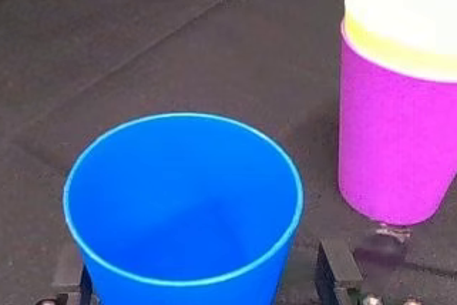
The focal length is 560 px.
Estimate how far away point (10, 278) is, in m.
0.23
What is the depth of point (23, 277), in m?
0.23
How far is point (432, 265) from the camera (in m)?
0.22
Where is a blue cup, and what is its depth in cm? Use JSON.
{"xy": [182, 201], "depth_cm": 19.2}
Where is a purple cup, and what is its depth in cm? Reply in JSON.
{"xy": [407, 127], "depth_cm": 20.5}
